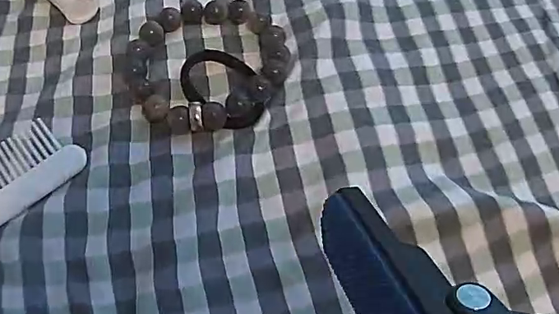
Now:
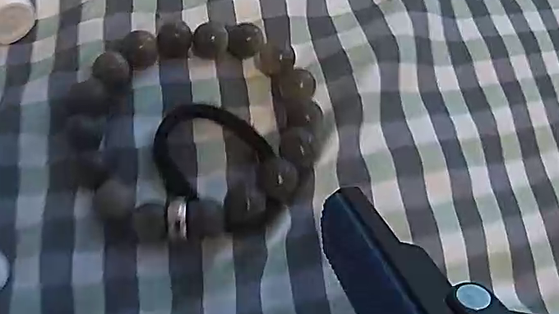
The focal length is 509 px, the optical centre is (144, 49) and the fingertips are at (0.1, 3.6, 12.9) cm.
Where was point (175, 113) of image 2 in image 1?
[194, 57]
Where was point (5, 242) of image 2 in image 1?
[84, 140]
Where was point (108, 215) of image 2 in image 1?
[152, 117]
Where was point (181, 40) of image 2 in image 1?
[196, 13]
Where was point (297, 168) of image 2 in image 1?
[272, 83]
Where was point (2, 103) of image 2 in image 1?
[79, 58]
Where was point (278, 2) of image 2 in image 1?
out of view
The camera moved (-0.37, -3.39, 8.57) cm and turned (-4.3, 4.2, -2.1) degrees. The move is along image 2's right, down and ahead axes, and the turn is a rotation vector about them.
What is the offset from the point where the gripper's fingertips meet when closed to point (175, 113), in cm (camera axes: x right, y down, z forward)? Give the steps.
In image 1: (194, 57)
Lens distortion: small
Without the rotation = (194, 57) rotated by (4.3, -4.2, 2.1) degrees = (157, 20)
Parallax in y = 20 - 113 = -93 px
Pixels from centre = 20 - 49 = -29 px
Depth = (focal length * move down - pixels from centre * move ahead) / parallax = (509 * (-3.39) - (-29) * 8.57) / (-93) = (-1725.51 - (-248.53)) / (-93) = -1476.98 / (-93) = 15.9 cm
Right of the camera = (x - centre x) * depth / focal length = (175 - 144) * 15.9 / 509 = 1.0 cm
Down from the camera = (y - centre y) * depth / focal length = (113 - 49) * 15.9 / 509 = 2.0 cm
Offset = (right, down, depth) - fingertips = (1.0, 2.0, 15.9) - (0.1, 3.6, 12.9) = (0.9, -1.6, 3.0) cm
Between the fingers? no
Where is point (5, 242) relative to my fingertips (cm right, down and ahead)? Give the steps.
In image 1: (84, 140)
Lens distortion: too large to triangulate
Depth ≈ 13.7 cm
Right of the camera ≈ -4.1 cm
Down from the camera ≈ 5.6 cm
Offset = (right, down, depth) - fingertips = (-4.1, 5.6, 13.7) - (0.1, 3.6, 12.9) = (-4.2, 2.0, 0.8) cm
Between the fingers? no
